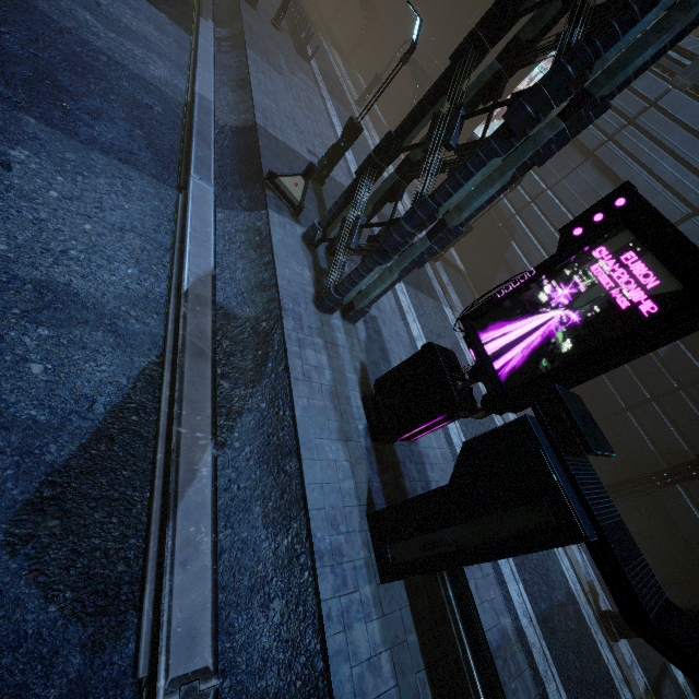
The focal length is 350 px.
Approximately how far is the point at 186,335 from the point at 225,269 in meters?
3.03

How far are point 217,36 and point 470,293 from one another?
60.7ft

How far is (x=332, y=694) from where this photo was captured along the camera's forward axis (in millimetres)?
4551

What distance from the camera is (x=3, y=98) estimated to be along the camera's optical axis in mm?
7332

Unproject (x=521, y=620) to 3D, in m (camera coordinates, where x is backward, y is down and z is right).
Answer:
(-7.80, 6.05, 3.84)

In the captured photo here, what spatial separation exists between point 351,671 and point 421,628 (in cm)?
166

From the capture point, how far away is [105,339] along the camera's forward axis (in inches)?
240

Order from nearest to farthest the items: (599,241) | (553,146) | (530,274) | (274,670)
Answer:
(274,670) < (599,241) < (530,274) < (553,146)

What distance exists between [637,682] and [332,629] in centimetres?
1091

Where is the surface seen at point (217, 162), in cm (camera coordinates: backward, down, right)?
(-1134, -608, -427)

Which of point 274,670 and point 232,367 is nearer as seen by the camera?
point 274,670

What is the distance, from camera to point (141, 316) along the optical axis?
6.79 m

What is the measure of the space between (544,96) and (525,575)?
10.4 m

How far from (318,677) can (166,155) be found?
1222 cm

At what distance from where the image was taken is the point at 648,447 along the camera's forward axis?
13797 millimetres

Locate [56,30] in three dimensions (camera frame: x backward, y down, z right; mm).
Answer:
(-9656, -8826, -8102)

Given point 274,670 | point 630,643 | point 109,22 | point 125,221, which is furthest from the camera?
point 109,22

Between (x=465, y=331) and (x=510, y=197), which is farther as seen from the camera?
(x=510, y=197)

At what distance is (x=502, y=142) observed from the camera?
6129 millimetres

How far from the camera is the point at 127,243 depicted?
7.48 m

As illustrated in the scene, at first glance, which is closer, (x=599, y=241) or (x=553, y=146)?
(x=599, y=241)

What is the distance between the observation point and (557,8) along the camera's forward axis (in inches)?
268

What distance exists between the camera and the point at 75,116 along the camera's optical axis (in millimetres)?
8430
